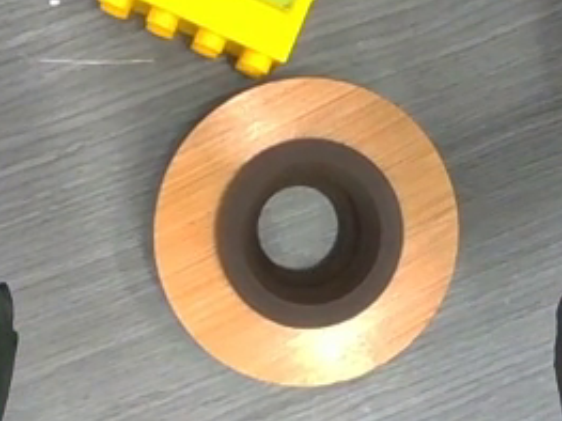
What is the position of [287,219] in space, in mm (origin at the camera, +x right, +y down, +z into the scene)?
(3, 3, 319)

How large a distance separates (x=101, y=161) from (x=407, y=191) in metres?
0.102

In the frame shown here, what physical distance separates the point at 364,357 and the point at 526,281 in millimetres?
74

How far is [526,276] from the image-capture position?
0.336 m

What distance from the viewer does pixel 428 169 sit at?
0.303m

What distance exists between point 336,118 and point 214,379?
99mm

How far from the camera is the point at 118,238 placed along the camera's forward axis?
31.3 cm

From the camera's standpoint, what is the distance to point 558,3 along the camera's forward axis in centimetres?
33.2

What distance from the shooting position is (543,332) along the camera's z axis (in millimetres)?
338

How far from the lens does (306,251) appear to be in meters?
0.321

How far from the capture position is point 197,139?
0.955ft

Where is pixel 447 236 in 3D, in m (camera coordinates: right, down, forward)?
(0.055, 0.008, 0.305)

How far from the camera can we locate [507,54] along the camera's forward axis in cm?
33.0

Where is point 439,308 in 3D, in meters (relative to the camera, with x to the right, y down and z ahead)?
(0.057, 0.035, 0.331)

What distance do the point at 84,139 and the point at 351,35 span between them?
0.098 meters

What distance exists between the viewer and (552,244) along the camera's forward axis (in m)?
0.337
